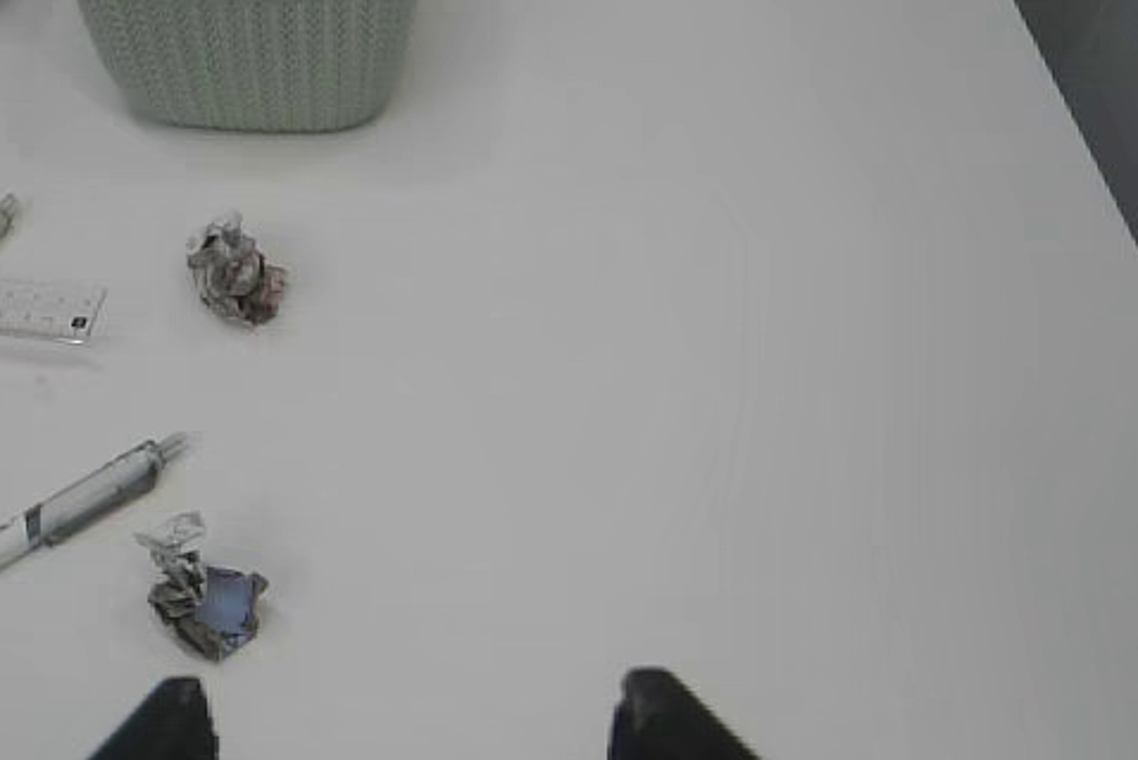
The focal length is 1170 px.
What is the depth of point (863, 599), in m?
0.393
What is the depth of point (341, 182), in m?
0.514
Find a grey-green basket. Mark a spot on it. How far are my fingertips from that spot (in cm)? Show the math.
Where the fingertips would meet: at (407, 707), depth ≈ 12.1 cm
Grey-green basket: at (227, 32), depth ≈ 47.5 cm
Forward = object depth − fingertip depth = 47.5 − 12.1 = 35.4 cm
Right of the fingertips ≈ -7.6 cm
Down from the fingertips ≈ -19.9 cm
Total distance = √(forward² + right² + down²) = √(35.4² + (-7.6)² + (-19.9)²) = 41.3 cm
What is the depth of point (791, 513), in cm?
41.4
